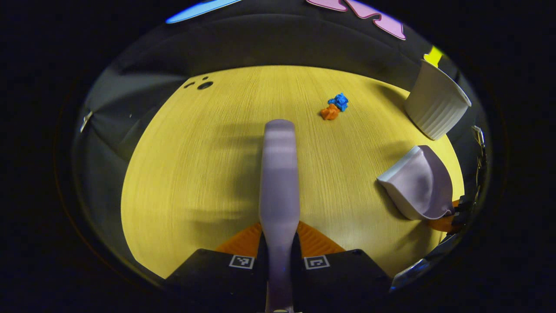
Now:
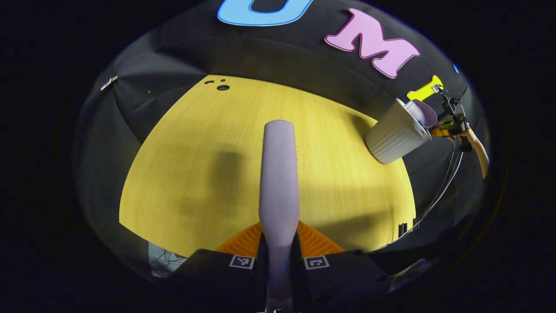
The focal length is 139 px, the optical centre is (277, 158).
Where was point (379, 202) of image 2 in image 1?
hidden
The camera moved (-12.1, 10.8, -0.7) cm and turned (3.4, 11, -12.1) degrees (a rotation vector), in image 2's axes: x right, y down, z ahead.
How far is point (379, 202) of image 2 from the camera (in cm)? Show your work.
Match in image 1: hidden, so can't triangulate
Estimated depth ≈ 35.5 cm
